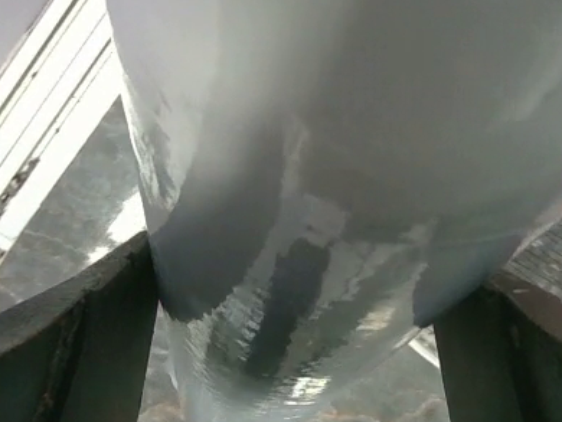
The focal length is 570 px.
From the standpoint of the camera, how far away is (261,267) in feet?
0.275

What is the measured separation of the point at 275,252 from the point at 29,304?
4.3 centimetres

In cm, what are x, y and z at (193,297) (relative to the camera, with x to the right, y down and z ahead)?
(-1.6, 1.6, 10.6)

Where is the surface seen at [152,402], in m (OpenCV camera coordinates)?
(-0.084, 0.124, 0.380)

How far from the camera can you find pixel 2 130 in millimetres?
379

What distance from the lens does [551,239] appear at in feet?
1.097

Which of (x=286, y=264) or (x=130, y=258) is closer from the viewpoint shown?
(x=286, y=264)

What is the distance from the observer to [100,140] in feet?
1.097

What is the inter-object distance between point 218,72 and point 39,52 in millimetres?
360

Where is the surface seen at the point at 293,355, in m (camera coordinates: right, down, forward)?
(0.002, 0.027, 0.111)

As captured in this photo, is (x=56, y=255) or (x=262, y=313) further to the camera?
(x=56, y=255)

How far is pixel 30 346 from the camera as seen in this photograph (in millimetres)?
76

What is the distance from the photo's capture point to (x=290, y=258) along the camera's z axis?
8.0 centimetres

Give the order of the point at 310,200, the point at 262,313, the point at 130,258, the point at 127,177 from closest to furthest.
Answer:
the point at 310,200 → the point at 262,313 → the point at 130,258 → the point at 127,177

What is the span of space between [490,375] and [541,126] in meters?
0.054

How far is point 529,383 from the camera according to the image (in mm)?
82

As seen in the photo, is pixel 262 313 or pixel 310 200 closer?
pixel 310 200

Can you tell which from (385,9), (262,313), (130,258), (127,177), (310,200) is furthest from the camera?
(127,177)

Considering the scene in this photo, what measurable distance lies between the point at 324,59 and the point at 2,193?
36.2 cm

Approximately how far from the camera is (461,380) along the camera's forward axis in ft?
0.365

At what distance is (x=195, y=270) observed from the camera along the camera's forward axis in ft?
0.316

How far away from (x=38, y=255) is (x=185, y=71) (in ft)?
1.077

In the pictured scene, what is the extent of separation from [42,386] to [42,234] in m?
0.293
